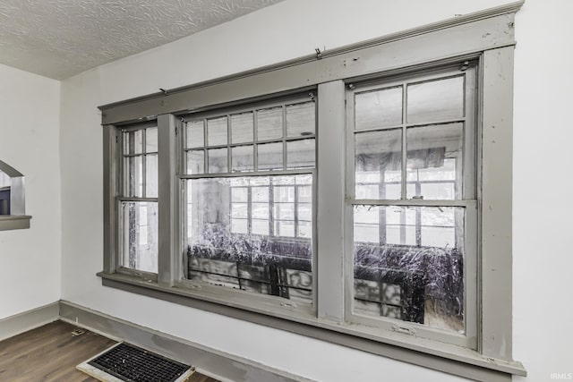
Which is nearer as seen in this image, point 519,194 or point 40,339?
point 519,194

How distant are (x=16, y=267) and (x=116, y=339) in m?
1.30

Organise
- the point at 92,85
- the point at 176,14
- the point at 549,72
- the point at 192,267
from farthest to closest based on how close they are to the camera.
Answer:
the point at 92,85
the point at 192,267
the point at 176,14
the point at 549,72

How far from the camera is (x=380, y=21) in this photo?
1.50 m

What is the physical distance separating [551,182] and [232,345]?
2.13 meters

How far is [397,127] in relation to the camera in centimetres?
156

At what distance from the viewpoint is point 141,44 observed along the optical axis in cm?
222

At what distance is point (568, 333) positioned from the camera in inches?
47.7

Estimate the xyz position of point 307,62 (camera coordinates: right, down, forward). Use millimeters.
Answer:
(133, -813, 1675)

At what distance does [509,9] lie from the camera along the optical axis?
1.25 metres

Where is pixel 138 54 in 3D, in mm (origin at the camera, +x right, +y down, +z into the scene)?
(-1327, -1226, 2379)

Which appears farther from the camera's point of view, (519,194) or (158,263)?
(158,263)

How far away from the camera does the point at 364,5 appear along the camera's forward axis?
153 centimetres

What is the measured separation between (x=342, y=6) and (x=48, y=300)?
3.93 meters

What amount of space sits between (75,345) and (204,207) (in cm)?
177

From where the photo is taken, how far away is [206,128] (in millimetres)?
2178

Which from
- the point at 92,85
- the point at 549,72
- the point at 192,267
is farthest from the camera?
the point at 92,85

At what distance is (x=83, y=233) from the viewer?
2.78 m

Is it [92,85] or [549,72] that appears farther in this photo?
[92,85]

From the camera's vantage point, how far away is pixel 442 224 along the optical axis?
147 centimetres

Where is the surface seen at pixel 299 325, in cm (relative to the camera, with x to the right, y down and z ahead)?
(8, 87, 172)

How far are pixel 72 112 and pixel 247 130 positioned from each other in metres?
2.20

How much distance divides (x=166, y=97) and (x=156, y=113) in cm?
16
